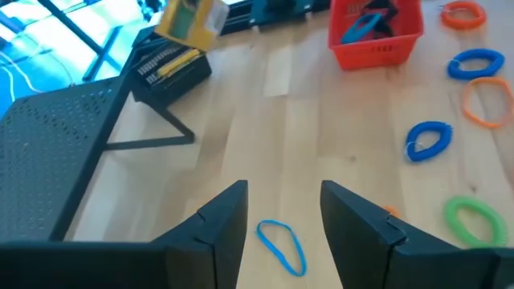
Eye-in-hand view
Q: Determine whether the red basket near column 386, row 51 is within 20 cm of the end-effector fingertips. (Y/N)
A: N.
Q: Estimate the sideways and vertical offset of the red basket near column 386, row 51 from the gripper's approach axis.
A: Right by 15.8 cm, up by 5.7 cm.
